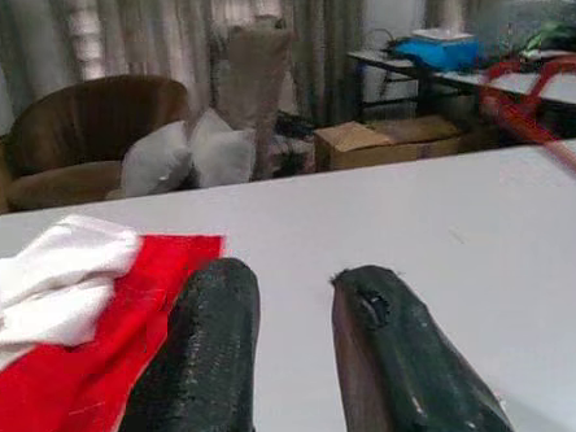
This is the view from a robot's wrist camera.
From the viewpoint of this photo, point <221, 405> is 2.3 inches away.
The distance of point <221, 405> from point <420, 353> is about 1.0 inches.
In camera coordinates, point <420, 353> has a depth of 2.7 inches.
Checking point <367, 286> against point <66, 408>, the one with less depth is point <367, 286>.
Relative to the camera, point <575, 430> sits at a depth of 11.7 inches.
The camera is separated from point <177, 358> by 2.6 inches.
The picture puts point <472, 251> at a depth of 19.8 inches.
